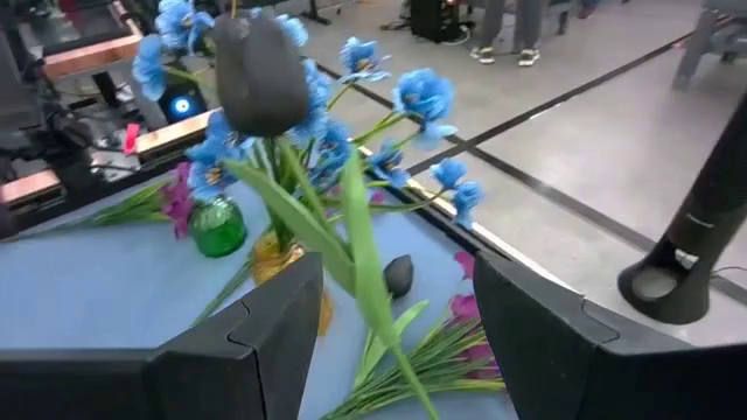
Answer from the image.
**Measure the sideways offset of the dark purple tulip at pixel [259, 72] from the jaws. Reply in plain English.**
Relative to the jaws, the side-to-side position of the dark purple tulip at pixel [259, 72] is 0.055 metres left.

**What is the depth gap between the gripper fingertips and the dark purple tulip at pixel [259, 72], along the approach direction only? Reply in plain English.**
The forward offset of the dark purple tulip at pixel [259, 72] from the gripper's fingertips along the tool axis is 0.063 metres.

